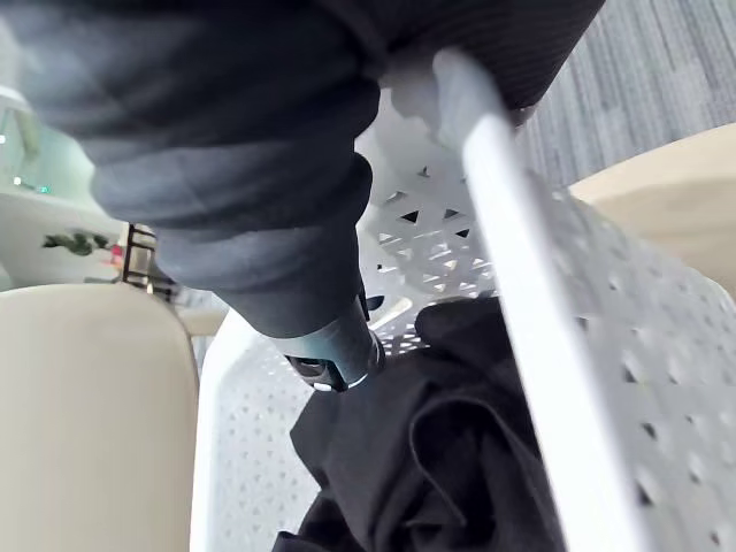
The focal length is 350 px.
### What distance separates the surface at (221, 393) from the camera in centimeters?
approximately 19.7 cm

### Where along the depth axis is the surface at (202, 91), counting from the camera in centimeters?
approximately 4.3 cm

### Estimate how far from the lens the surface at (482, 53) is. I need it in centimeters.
approximately 6.5 cm

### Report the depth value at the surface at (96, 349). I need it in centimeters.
approximately 31.9 cm

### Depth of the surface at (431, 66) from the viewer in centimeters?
approximately 6.5 cm

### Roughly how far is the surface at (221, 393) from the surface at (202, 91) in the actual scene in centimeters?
approximately 18.5 cm

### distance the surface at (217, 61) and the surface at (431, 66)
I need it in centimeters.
approximately 4.1 cm

